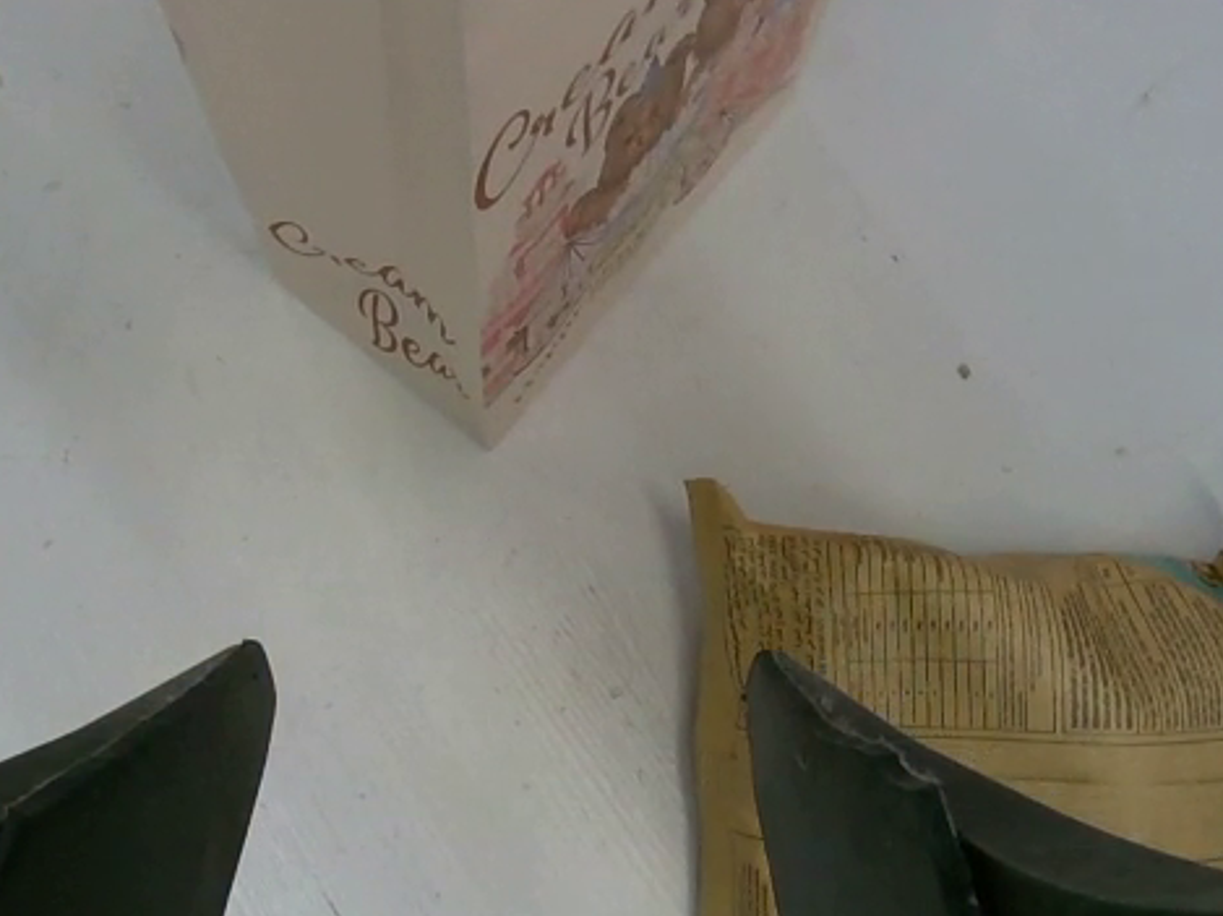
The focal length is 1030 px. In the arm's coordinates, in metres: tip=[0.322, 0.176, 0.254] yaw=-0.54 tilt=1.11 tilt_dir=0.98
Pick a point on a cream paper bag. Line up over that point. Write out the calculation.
Cream paper bag: pixel (465, 113)
Spot straight below the gripper: (468, 745)
Error right in the picture ≈ -0.008 m
Error up in the picture ≈ 0.113 m
Picture right, in the arm's axes = (cos(yaw), sin(yaw)) = (cos(-0.54), sin(-0.54)) = (0.858, -0.514)
Picture up, in the arm's axes = (-sin(yaw), cos(yaw)) = (0.514, 0.858)
Move = error right × picture right + error up × picture up = -0.008 × (0.858, -0.514) + 0.113 × (0.514, 0.858) = (0.051, 0.101) m
Target = tip + move = (0.322, 0.176) + (0.051, 0.101) = (0.373, 0.277) m
Length of the move = √(0.051² + 0.101²) = 0.113 m
Lined up before the move (within 0.02 m)? 0.113 ≥ 0.02, so no
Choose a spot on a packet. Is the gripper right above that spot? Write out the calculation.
Packet: pixel (1166, 700)
Spot straight below the gripper: (468, 745)
Error right in the picture ≈ 0.208 m
Error up in the picture ≈ 0.011 m
Picture right, in the arm's axes = (cos(yaw), sin(yaw)) = (cos(-0.54), sin(-0.54)) = (0.858, -0.514)
Picture up, in the arm's axes = (-sin(yaw), cos(yaw)) = (0.514, 0.858)
Move = error right × picture right + error up × picture up = 0.208 × (0.858, -0.514) + 0.011 × (0.514, 0.858) = (0.184, -0.097) m
Target = tip + move = (0.322, 0.176) + (0.184, -0.097) = (0.506, 0.079) m
Length of the move = √(0.184² + (-0.097)²) = 0.208 m
Lined up (within 0.02 m)? 0.208 ≥ 0.02, so no
